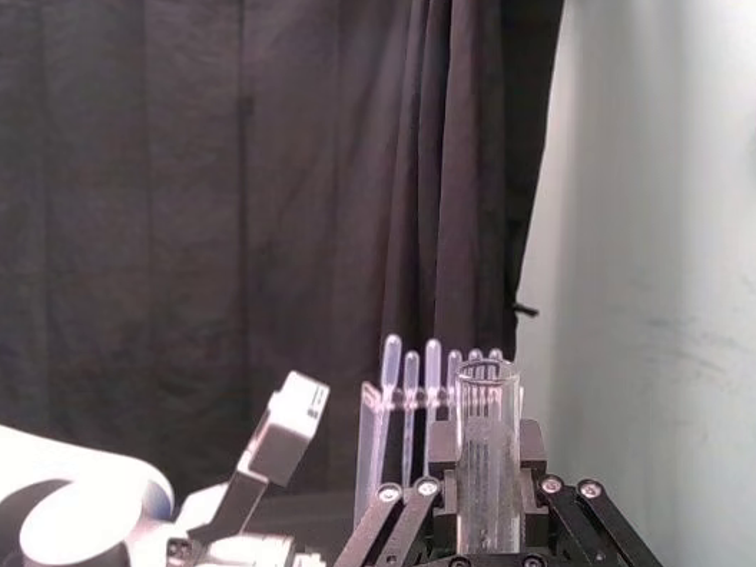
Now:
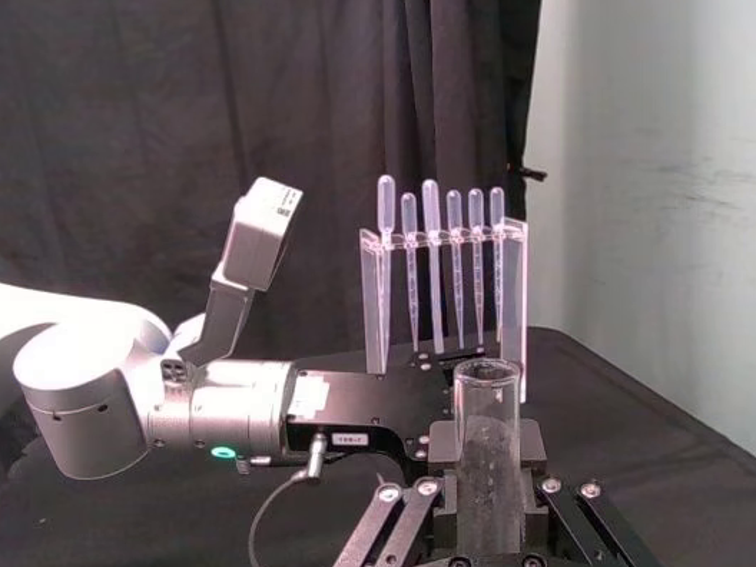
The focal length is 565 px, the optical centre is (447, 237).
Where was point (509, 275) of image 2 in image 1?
hidden
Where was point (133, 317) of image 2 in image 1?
[140, 475]
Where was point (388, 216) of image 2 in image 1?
[391, 374]
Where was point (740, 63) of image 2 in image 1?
[725, 236]
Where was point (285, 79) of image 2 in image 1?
[296, 202]
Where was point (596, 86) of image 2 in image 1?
[589, 234]
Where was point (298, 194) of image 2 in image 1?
[324, 389]
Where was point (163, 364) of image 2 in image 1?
[170, 542]
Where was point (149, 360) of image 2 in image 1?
[154, 530]
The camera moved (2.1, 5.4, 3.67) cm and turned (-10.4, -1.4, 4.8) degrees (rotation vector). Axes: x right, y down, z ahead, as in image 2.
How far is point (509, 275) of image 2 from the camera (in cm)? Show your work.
Same point in image 1: hidden, so can't triangulate
Depth by eye ≈ 58.9 cm
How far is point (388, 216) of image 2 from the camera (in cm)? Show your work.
Same point in image 1: (391, 374)
Lens distortion: small
With the camera's turn undone = (391, 374) rotated by (10.4, 1.4, -4.8) degrees = (413, 272)
Shift in y = 272 - 216 = 56 px
Pixels from centre = 272 - 237 = 35 px
Depth = (focal length * move down - pixels from centre * move ahead) / shift = (565 * 5.4 - 35 * 3.67) / 56 = (3051 - 128.45) / 56 = 2922.55 / 56 = 52.2 cm
